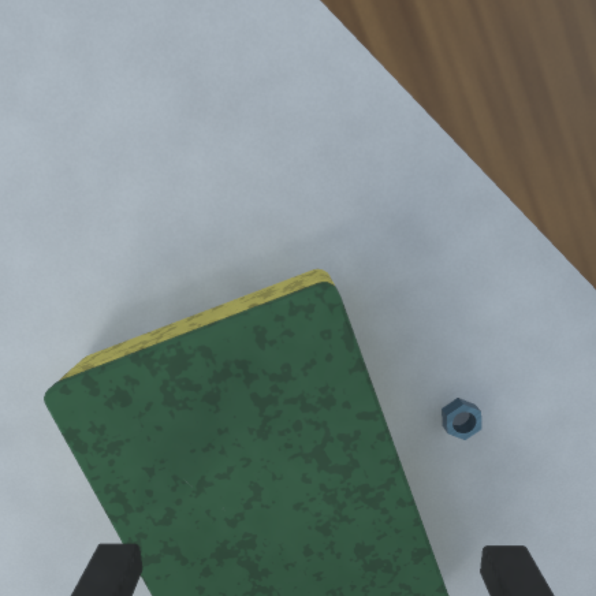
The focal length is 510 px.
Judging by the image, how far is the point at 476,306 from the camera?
140mm

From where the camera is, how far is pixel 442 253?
136 mm

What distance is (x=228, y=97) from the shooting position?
12.6 centimetres

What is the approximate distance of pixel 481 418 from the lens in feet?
0.482

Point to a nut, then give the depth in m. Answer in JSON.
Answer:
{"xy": [468, 425], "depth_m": 0.145}

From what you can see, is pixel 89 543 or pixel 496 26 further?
pixel 89 543

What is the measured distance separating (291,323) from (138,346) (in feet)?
0.127

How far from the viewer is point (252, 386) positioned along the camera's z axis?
0.379ft

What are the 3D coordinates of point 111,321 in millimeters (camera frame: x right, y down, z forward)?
(-51, 7, 137)

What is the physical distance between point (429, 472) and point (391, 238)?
0.231ft

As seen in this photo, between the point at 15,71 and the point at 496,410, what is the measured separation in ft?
0.502

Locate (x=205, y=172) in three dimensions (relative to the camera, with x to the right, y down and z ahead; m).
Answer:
(-0.023, -0.031, 0.130)

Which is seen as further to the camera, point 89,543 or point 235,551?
point 89,543

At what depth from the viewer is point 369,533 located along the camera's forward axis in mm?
125

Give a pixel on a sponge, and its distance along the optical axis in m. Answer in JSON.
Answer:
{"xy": [263, 498], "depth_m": 0.122}

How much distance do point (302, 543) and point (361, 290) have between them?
2.63 inches

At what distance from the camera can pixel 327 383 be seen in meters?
0.116

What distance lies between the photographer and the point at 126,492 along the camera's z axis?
120 mm
